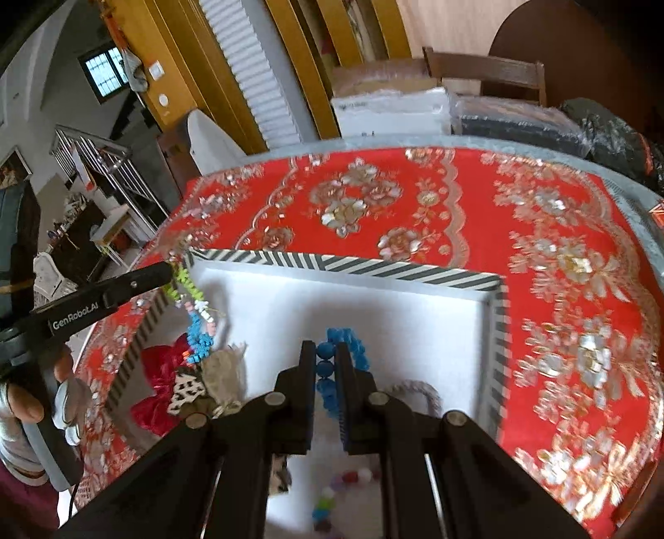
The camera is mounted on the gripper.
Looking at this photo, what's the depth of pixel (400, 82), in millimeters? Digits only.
512
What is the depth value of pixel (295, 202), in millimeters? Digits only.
349
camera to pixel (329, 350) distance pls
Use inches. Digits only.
5.0
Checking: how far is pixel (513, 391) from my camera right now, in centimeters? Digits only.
13.1
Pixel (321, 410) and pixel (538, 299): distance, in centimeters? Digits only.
20.6
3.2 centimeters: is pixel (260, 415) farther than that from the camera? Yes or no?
yes
